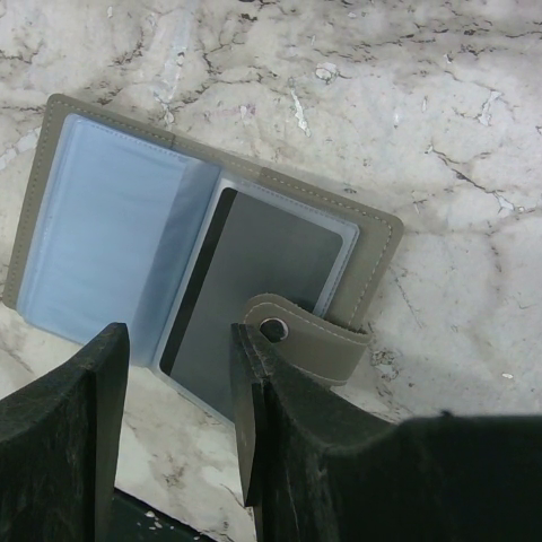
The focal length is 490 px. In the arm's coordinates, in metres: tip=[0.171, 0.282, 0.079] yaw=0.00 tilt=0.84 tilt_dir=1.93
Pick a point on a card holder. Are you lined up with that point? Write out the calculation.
Card holder: at (143, 245)
Where the gripper would land if lowered straight down: (229, 307)
Gap right in the image ≈ -0.038 m
Gap up in the image ≈ 0.024 m
Image right, in the arm's axes = (cos(yaw), sin(yaw)) = (cos(0.00), sin(0.00)) = (1.000, 0.000)
Image up, in the arm's axes = (-sin(yaw), cos(yaw)) = (0.000, 1.000)
Move = gap right × image right + gap up × image up = -0.038 × (1.000, 0.000) + 0.024 × (0.000, 1.000) = (-0.038, 0.024) m
Goal = tip + move = (0.171, 0.282) + (-0.038, 0.024) = (0.133, 0.306) m
Distance to move = √((-0.038)² + 0.024²) = 0.045 m
Lined up (within 0.02 m)? 0.045 ≥ 0.02, so no
